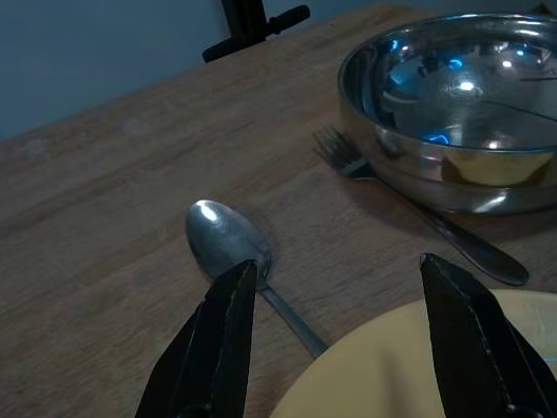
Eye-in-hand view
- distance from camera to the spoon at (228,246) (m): 0.236
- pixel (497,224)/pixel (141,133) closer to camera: pixel (497,224)
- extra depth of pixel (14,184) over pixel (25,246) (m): 0.060
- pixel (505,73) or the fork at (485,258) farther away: pixel (505,73)
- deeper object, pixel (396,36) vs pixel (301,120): pixel (301,120)
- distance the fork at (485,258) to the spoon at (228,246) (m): 0.135
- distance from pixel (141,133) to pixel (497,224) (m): 0.288
